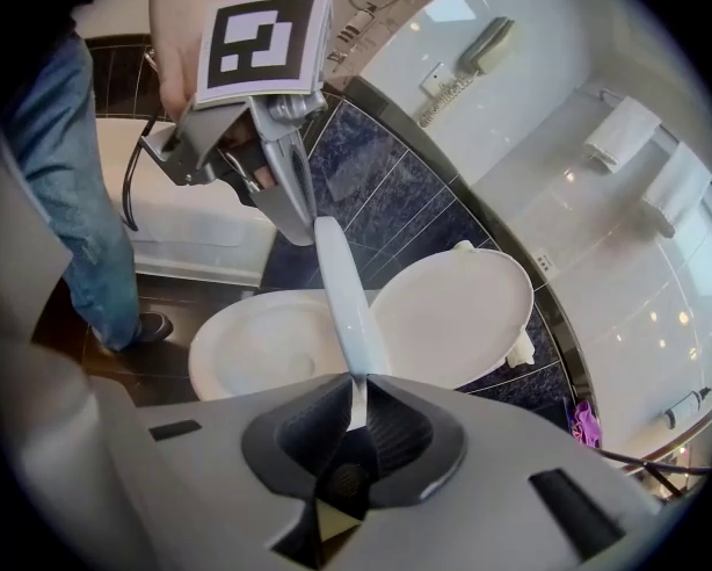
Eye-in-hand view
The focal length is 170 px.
| closer to camera (the spot at 340,160 vs the spot at 324,138) | the spot at 324,138 |
| est. distance the spot at 344,200 to the spot at 441,187 | 0.366 m |
| the spot at 441,187 camera distance | 0.564 m |
| the spot at 344,200 z distance from camera | 0.536 m |
| measured depth of the spot at 263,226 | 0.568 m |
| the spot at 216,237 camera depth | 0.534 m |
| straight-line distance the spot at 353,137 to the spot at 216,237 | 0.567 m |
